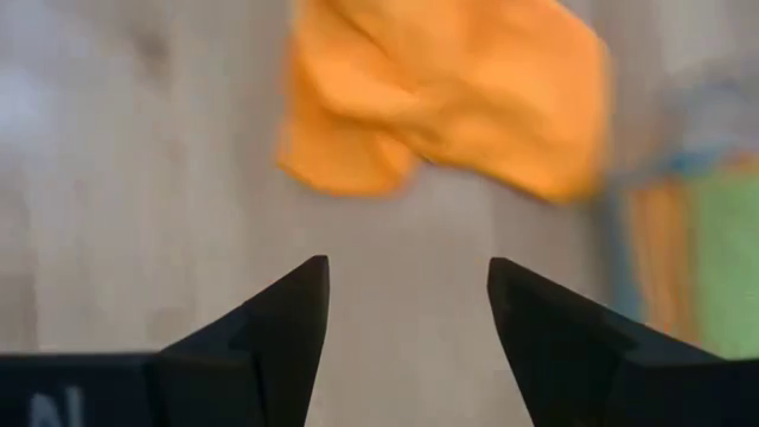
Q1. If the green towel seen at (724, 190) were pushed sideways toward the image's nearest edge, would it go left or right?
A1. right

Q2. To centre the green towel seen at (724, 190) in the next shot, should the wrist yaw left or right?
A2. right

